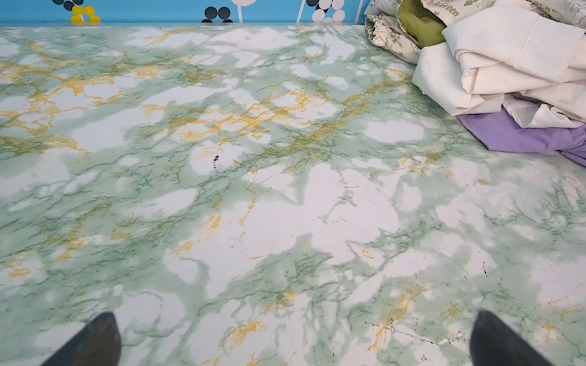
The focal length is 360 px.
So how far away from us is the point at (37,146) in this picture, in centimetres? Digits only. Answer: 35.7
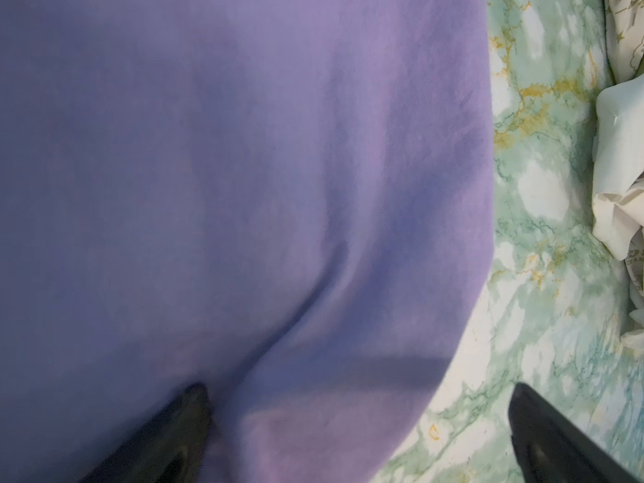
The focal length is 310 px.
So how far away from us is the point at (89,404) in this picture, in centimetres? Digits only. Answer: 9.5
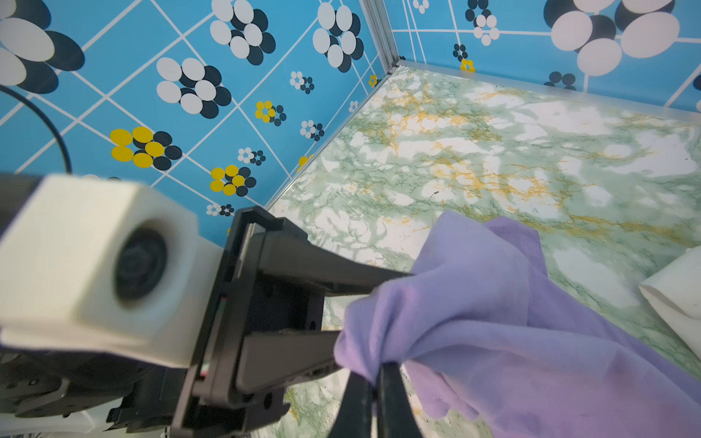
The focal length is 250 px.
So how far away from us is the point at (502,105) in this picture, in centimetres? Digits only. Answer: 46.4
